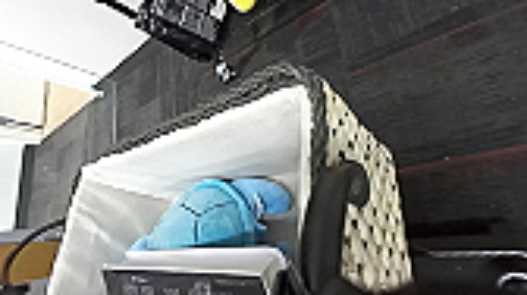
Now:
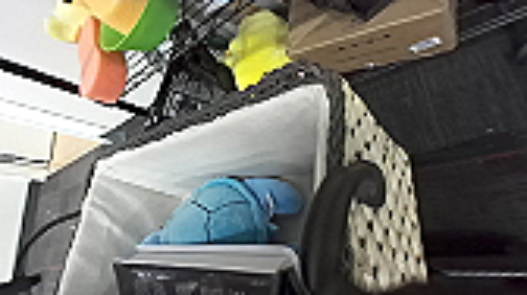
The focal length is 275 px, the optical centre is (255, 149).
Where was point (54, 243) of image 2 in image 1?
[54, 198]
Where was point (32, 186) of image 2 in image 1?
[28, 149]
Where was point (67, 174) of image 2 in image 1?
[61, 134]
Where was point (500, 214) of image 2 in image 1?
[462, 82]
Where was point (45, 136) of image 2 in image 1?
[37, 100]
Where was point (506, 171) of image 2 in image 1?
[468, 42]
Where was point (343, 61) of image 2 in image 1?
out of view
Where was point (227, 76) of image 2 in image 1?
out of view
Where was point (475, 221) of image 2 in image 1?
[440, 92]
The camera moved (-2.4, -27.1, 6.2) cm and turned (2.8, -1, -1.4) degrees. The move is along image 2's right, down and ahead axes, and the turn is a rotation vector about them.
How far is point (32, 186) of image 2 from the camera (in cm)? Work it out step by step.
Same point in image 1: (28, 149)
Lens distortion: small
Corrected for the turn = (28, 149) rotated by (-2.8, 1, 1.4) degrees = (36, 157)
Shift in y = 157 - 186 = -29 px
Pixels from centre = 157 - 149 = 8 px
Depth = (focal length × move down - pixels from centre × move ahead) / shift = (275 × (-27.1) - 8 × 6.2) / (-29) = (-7452.5 - 49.6) / (-29) = -7502.1 / (-29) = 258.7 cm
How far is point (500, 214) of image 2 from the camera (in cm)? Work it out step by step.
Same point in image 1: (462, 82)
Lens distortion: small
Corrected for the turn = (462, 82) rotated by (-2.8, 1, 1.4) degrees = (469, 100)
Shift in y = 100 - 214 = -114 px
Pixels from centre = 100 - 149 = -49 px
Depth = (focal length × move down - pixels from centre × move ahead) / shift = (275 × (-27.1) - (-49) × 6.2) / (-114) = (-7452.5 - (-303.8)) / (-114) = -7148.7 / (-114) = 62.7 cm
